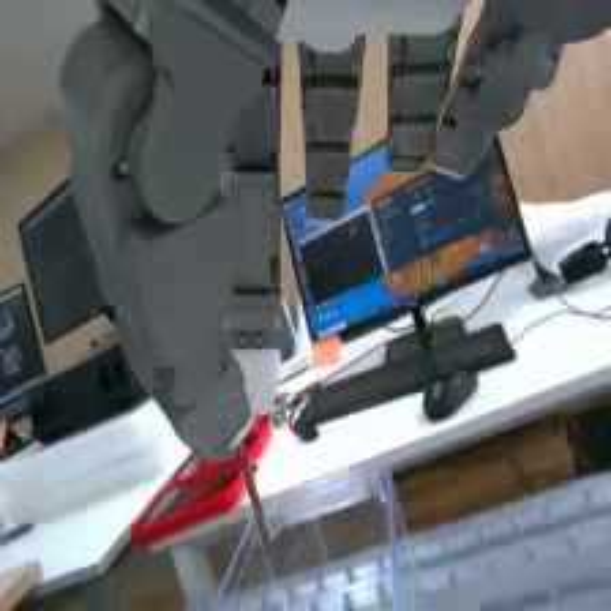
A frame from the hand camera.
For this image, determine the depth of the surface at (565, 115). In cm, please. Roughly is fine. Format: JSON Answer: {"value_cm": 219}
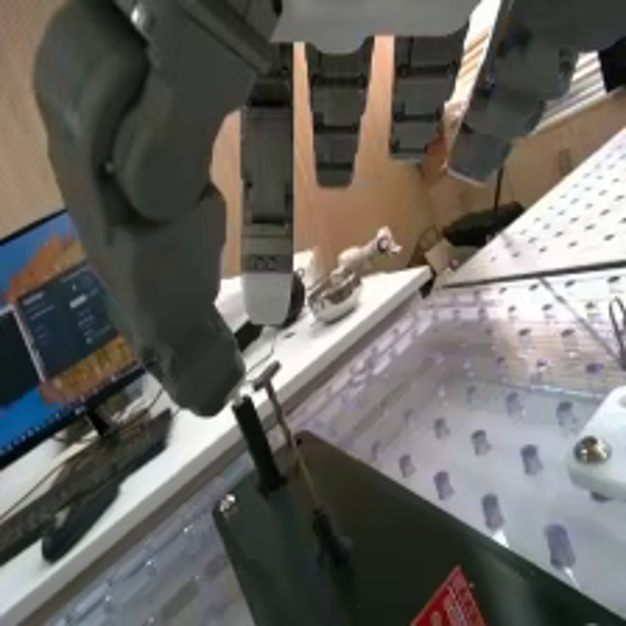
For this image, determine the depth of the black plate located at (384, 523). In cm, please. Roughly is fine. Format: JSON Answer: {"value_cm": 15}
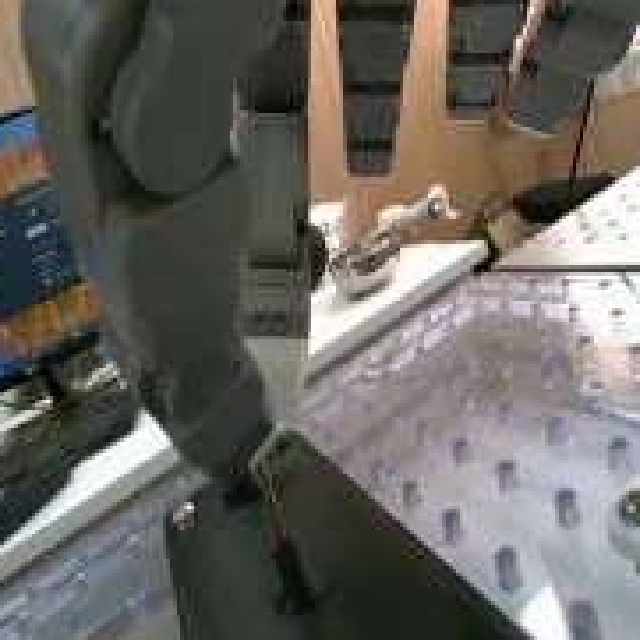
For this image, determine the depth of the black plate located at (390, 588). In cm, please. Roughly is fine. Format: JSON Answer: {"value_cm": 13}
